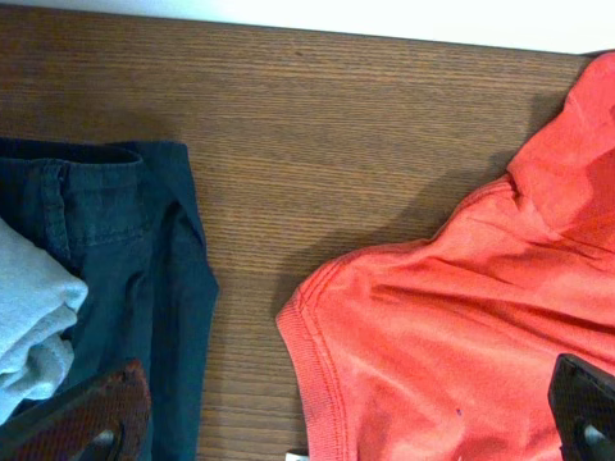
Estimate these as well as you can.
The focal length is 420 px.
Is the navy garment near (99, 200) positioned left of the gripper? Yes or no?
yes
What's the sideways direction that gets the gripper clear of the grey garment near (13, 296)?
right
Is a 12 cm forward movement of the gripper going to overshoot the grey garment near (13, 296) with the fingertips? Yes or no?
yes
